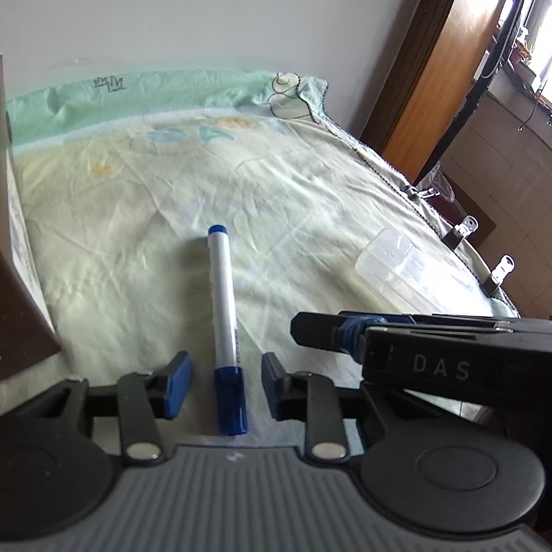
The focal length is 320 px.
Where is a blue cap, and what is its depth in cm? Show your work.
Pixel: (228, 378)
Opposite edges: (217, 402), (245, 399)
Size in the image = √((245 - 217)² + (402 - 399)²) = 28 px
Actual size ≈ 1.4 cm
Distance from the camera = focal length · actual size / size in the image = 320 · 1.4 / 28 = 16.0 cm
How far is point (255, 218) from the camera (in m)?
0.239
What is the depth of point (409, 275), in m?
0.246
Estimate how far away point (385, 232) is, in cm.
27.1
